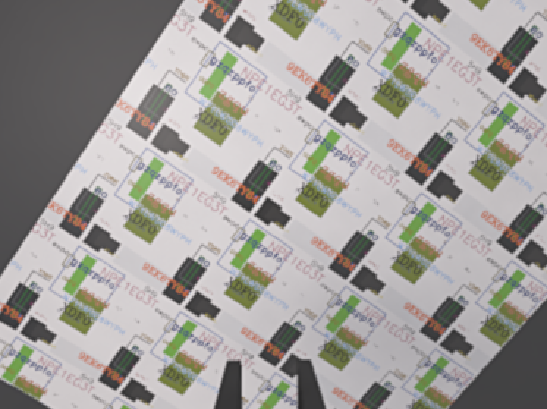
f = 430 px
**Question:** Compute the distance along the gripper's forward axis from the finger tips to the sheet of paper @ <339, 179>. Report lengths in m.
**Answer:** 0.065 m.

**Question:** In this wrist-cam shot, is the sheet of paper on the left or the right side of the fingers?
**Answer:** Right.

**Question:** Point <505, 176> — how much sideways and how much up or down to line up, in m?
**Answer:** Right: 0.105 m; up: 0.057 m.

**Question:** Determine if the end effector, advanced 0.08 m along its pointing direction, would still be short of point <106, 35>. True or false?
**Answer:** False.

